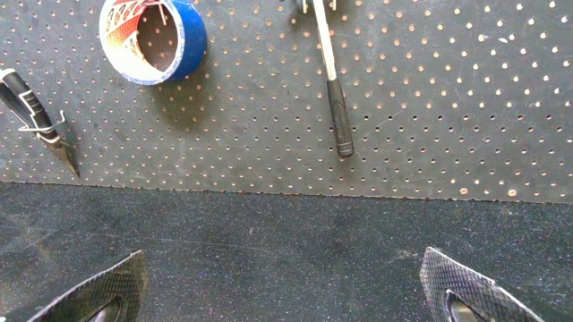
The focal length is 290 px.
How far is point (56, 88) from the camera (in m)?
0.382
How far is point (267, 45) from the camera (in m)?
0.313
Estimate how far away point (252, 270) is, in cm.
28.8
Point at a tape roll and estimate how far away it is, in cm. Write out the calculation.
Position in the image: (122, 14)
Opposite edges: (101, 42), (206, 42)
Apparent span = 206 - 101 = 105 px
Real span ≈ 10.1 cm
Depth = focal length * real span / apparent span = 290 * 10.1 / 105 = 27.9 cm
